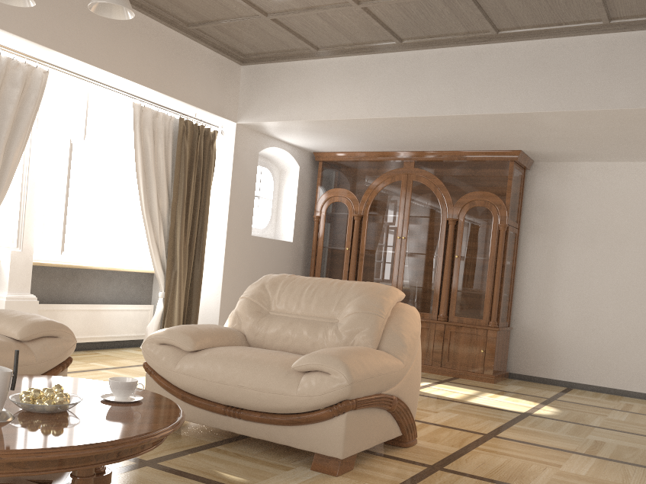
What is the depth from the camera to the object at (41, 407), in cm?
222.0
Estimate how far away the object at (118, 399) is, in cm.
247.8
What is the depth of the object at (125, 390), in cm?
247.4
